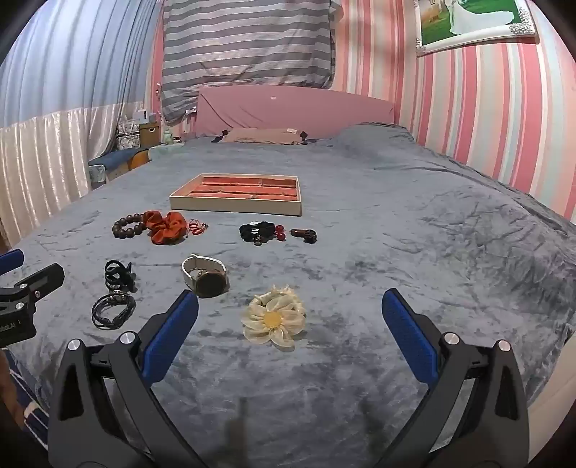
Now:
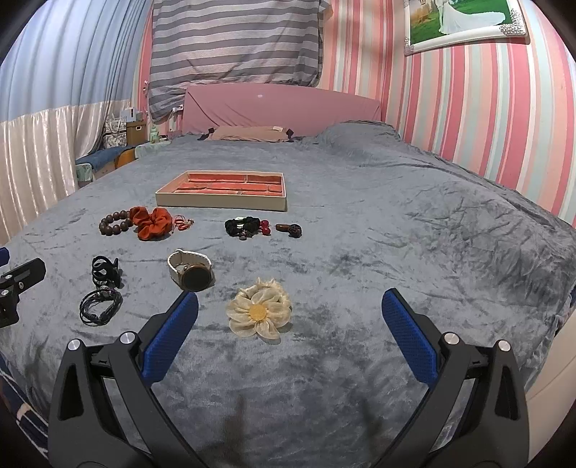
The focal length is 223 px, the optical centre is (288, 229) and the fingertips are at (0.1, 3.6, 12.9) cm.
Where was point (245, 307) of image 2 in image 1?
[260, 314]
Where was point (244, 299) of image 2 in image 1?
[259, 306]
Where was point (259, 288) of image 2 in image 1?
[274, 295]
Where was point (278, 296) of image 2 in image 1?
[293, 304]
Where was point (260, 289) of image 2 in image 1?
[275, 296]
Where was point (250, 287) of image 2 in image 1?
[265, 294]
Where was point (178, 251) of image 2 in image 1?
[192, 256]
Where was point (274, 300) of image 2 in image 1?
[289, 308]
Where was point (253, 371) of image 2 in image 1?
[266, 379]
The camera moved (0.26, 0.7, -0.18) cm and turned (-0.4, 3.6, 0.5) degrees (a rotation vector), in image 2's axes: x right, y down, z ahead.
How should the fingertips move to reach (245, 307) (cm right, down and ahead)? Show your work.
Same point in image 1: (260, 314)
Lens distortion: small
With the camera's turn undone = (260, 314) rotated by (0.4, -3.6, -0.5) degrees = (246, 313)
Shift in y = 313 - 307 = 6 px, too small to triangulate
Depth ~ 24.0 cm
Right of the camera ~ -4.8 cm
Down from the camera ~ 8.9 cm
From the fingertips = (right, down, depth) - fingertips = (-4.8, 8.9, 24.0) - (0.1, 3.6, 12.9) = (-4.9, 5.3, 11.1) cm
Would closing now pinch that exact spot? no
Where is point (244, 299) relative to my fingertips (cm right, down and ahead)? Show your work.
Same point in image 1: (259, 306)
Lens distortion: small
With the camera's turn undone = (259, 306) rotated by (0.4, -3.6, -0.5) degrees = (245, 305)
Shift in y = 305 - 299 = 6 px, too small to triangulate
Depth ~ 24.7 cm
Right of the camera ~ -5.0 cm
Down from the camera ~ 8.2 cm
From the fingertips = (right, down, depth) - fingertips = (-5.0, 8.2, 24.7) - (0.1, 3.6, 12.9) = (-5.1, 4.6, 11.8) cm
Would closing now pinch that exact spot? no
